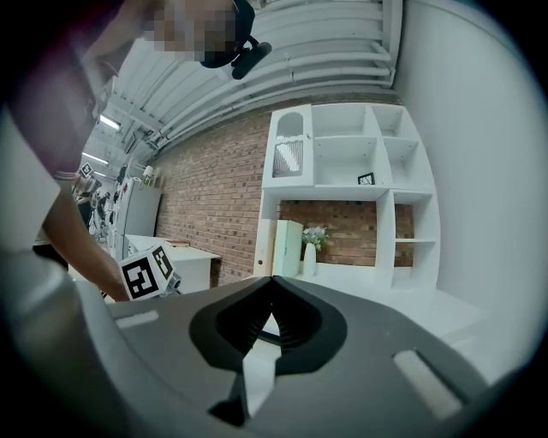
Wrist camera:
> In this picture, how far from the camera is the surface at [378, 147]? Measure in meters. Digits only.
0.591
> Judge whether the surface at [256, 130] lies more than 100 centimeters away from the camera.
yes
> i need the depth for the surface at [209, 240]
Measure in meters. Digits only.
1.249
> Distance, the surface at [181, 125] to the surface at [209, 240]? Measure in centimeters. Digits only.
191.9
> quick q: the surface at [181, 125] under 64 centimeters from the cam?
no
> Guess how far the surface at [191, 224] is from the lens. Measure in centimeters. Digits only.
140.5
